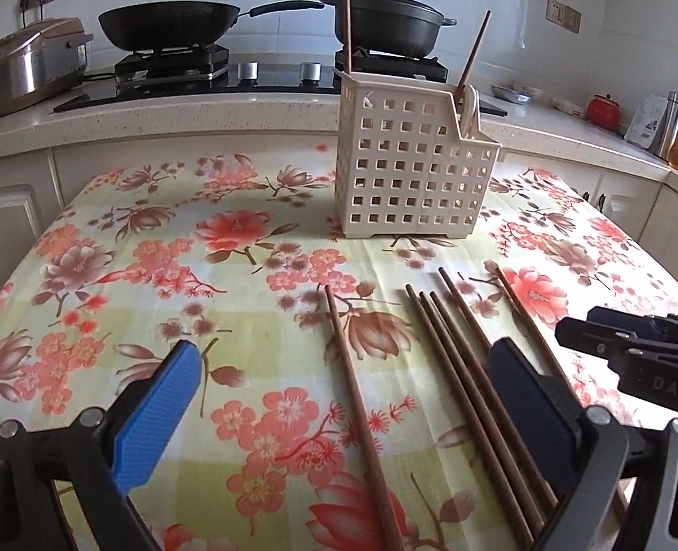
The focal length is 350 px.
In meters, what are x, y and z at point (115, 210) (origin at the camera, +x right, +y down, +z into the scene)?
(-0.262, -0.070, 0.343)

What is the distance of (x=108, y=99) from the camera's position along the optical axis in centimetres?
41.9

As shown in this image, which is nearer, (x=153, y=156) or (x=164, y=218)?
(x=164, y=218)

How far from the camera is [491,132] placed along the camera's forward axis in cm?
46.1

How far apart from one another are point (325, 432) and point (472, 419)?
0.09 m

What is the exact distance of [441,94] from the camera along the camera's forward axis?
0.818ft

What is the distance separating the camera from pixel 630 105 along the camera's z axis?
2.634ft

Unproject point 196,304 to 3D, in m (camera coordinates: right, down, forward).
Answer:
(-0.107, 0.023, 0.247)

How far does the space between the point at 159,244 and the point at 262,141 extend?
211 mm

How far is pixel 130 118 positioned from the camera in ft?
1.23

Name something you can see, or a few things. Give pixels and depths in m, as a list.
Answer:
- white slotted basket [409,167]: 0.293 m
- frying pan [171,23]: 0.443 m
- table [64,326]: 0.207 m
- counter [177,111]: 0.382 m
- lidded pot [392,23]: 0.524 m

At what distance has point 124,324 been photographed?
22.1 cm

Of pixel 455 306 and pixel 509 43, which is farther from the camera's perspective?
pixel 509 43

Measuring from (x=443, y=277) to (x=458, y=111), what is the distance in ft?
0.60

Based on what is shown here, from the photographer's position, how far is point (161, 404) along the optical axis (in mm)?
85

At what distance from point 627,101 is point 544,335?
122.8 centimetres

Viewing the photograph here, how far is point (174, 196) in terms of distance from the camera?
0.38m

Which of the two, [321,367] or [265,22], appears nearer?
[321,367]
